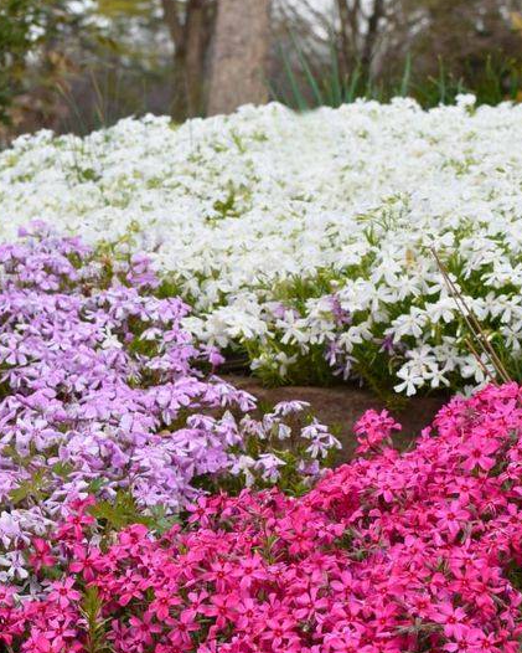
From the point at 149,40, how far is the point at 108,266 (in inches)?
1055

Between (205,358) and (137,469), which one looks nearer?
(137,469)

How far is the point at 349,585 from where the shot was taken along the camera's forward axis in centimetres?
261

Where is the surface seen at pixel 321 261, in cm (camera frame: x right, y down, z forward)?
(22, -23, 442)

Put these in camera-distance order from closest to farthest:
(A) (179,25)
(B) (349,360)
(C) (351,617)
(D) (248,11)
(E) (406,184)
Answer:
1. (C) (351,617)
2. (B) (349,360)
3. (E) (406,184)
4. (D) (248,11)
5. (A) (179,25)

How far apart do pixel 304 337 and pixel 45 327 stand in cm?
89

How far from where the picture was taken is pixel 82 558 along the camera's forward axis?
2.80m

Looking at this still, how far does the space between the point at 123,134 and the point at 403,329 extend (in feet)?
10.9

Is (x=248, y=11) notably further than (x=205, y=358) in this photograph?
Yes

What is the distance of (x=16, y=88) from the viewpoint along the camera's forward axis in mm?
9933

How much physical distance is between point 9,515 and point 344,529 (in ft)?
2.68

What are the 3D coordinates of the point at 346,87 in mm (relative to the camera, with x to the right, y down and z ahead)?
(666, -1858, 9534)

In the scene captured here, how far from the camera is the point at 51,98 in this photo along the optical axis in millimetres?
13200

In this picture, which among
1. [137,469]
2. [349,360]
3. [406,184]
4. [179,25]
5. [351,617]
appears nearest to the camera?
[351,617]

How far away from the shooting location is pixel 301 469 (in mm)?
3619

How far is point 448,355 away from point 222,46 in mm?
5575

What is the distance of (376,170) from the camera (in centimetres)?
522

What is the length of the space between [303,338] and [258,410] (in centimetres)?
30

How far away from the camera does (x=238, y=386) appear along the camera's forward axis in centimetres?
436

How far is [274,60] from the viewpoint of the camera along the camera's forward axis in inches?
720

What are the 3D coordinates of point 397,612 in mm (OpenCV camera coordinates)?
(277, 580, 2478)

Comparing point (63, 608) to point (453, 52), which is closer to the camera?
point (63, 608)

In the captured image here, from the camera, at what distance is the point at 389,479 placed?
9.63ft
